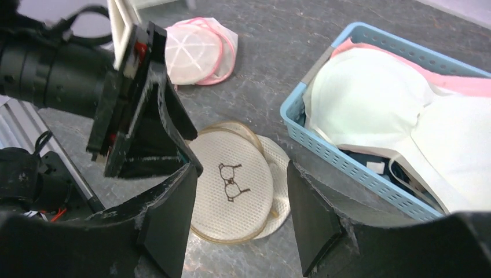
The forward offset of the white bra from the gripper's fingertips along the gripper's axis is 0.154m.
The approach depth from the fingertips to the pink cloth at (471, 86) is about 0.181m.
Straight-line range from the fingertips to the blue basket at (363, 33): 0.370m.
